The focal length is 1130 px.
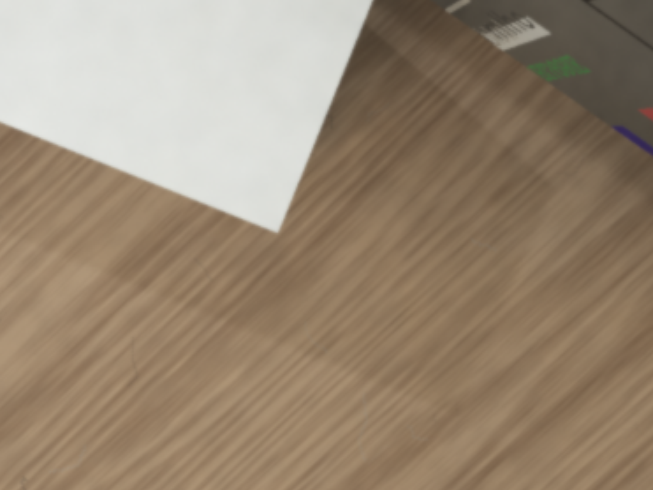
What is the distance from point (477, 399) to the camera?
0.740ft

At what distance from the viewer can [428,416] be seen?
0.23m

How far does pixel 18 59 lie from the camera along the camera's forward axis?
0.496 ft

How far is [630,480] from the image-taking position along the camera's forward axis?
0.754 ft

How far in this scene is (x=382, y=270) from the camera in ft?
0.73
